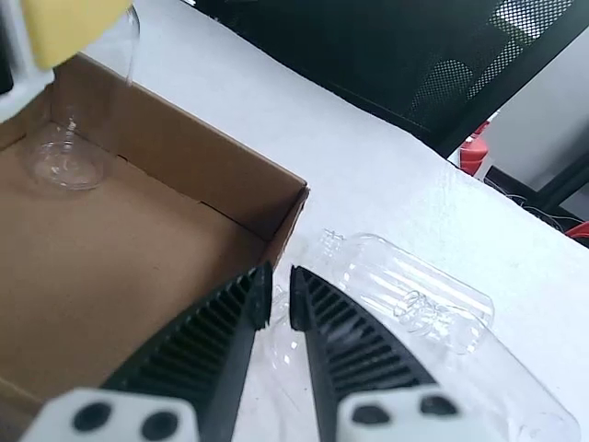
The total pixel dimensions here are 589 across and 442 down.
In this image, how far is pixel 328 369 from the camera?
0.090 m

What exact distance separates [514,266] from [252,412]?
0.914ft

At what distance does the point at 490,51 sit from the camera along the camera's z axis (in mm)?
499

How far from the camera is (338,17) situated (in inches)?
20.78

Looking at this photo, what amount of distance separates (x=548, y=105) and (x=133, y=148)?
89.15 inches

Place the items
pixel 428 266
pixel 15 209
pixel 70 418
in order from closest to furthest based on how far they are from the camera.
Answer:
pixel 70 418, pixel 15 209, pixel 428 266

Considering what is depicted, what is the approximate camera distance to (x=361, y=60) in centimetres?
55.6

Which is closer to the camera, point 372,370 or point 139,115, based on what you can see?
point 372,370

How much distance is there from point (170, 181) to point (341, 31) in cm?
38.3

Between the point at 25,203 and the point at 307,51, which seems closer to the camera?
the point at 25,203

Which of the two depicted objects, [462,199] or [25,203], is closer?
[25,203]

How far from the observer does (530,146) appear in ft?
7.174

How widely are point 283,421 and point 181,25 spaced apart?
0.343m

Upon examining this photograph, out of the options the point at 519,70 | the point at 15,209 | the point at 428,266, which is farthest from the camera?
the point at 519,70

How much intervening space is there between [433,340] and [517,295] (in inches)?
4.46

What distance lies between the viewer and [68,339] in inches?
7.20

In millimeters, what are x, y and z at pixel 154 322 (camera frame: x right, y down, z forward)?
(-73, 50, 204)

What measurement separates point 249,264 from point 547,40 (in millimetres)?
441

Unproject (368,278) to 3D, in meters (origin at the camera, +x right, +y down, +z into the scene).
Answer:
(0.045, 0.040, 0.292)

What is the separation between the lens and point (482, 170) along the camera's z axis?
2.227 metres

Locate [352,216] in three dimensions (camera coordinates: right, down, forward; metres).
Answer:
(0.038, -0.004, 0.324)

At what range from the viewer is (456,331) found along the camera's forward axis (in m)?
0.296

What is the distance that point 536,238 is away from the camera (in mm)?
417
